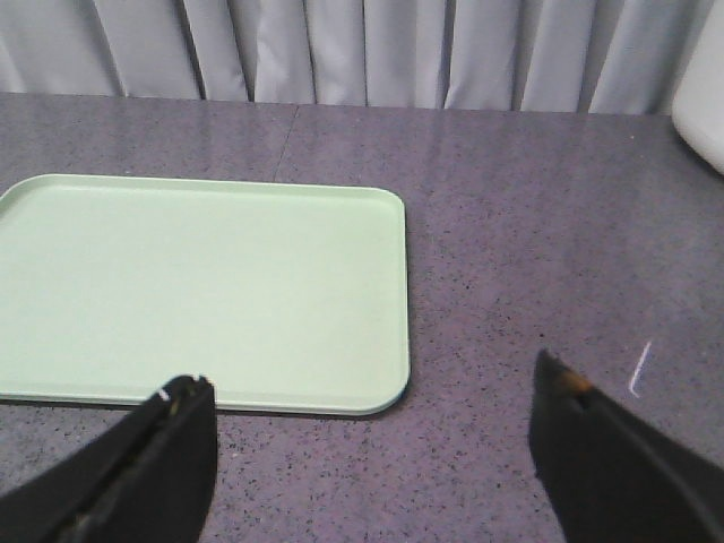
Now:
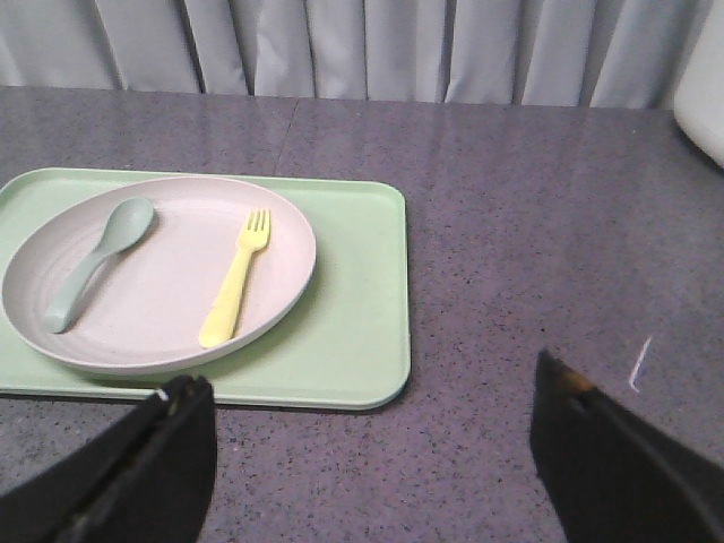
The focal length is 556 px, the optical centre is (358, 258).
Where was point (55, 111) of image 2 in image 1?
[57, 117]
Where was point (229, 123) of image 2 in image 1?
[229, 130]
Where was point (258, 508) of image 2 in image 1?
[257, 514]
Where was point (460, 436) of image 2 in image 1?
[460, 441]
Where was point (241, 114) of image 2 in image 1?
[241, 121]
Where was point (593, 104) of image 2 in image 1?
[592, 110]
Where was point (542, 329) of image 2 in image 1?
[541, 335]
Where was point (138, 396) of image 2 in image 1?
[138, 402]
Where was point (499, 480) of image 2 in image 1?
[498, 485]
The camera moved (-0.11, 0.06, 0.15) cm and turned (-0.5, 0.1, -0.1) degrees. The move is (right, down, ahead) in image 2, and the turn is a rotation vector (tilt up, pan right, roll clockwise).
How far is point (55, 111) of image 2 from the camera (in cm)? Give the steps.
Same point in image 1: (57, 117)
Lens distortion: small
Corrected for the turn = (57, 117) rotated by (0.5, -0.1, 0.1) degrees = (55, 111)
Disparity in x = 55 - 55 = 0 px, too small to triangulate
Depth by eye ≈ 68.0 cm
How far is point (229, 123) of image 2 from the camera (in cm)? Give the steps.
Same point in image 1: (229, 130)
Lens distortion: small
Corrected for the turn = (229, 130) rotated by (0.5, -0.1, 0.1) degrees = (228, 125)
Disparity in y = 125 - 123 = 2 px, too small to triangulate
Depth by eye ≈ 66.4 cm
